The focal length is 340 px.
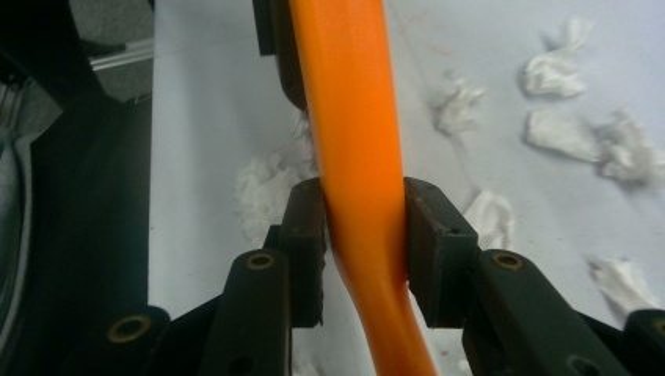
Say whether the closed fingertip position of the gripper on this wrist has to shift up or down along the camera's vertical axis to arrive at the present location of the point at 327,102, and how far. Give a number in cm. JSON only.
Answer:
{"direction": "up", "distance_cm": 3.0}

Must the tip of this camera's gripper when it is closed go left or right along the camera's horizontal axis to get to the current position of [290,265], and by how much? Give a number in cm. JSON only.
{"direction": "left", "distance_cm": 1.8}

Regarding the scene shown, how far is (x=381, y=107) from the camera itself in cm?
8.6

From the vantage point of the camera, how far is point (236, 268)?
68mm

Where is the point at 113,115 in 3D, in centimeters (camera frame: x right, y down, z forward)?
(-20.5, -7.0, 31.9)

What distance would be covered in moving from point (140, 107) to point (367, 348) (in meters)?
0.28

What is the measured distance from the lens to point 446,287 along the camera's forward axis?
7.6 cm

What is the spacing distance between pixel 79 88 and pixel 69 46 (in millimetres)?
58

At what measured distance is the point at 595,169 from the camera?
20.4 centimetres

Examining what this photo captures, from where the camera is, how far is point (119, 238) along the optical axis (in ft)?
0.83

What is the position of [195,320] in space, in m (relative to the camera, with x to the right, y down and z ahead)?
(-0.026, 0.025, 0.065)

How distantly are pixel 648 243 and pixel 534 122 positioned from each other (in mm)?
91

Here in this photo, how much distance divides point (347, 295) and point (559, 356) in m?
0.14

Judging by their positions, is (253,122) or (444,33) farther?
(444,33)

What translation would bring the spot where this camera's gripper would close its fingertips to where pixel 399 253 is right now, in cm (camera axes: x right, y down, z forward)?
(1.0, 0.9, -1.9)

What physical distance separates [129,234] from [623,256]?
0.32 metres

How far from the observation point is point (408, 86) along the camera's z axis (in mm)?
243

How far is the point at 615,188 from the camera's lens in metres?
0.20

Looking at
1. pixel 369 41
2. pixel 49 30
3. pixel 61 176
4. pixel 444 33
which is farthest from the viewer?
pixel 49 30

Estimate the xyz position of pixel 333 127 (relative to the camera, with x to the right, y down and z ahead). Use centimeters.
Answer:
(0.1, -1.6, 8.7)

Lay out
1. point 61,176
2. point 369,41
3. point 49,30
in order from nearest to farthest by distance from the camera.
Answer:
1. point 369,41
2. point 61,176
3. point 49,30

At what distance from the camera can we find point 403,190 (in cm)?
9.4

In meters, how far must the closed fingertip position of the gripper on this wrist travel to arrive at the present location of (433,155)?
0.12

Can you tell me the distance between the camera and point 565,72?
22.9cm

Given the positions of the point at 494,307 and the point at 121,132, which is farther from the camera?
the point at 121,132

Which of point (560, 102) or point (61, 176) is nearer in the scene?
point (560, 102)

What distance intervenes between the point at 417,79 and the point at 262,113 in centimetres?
11.4
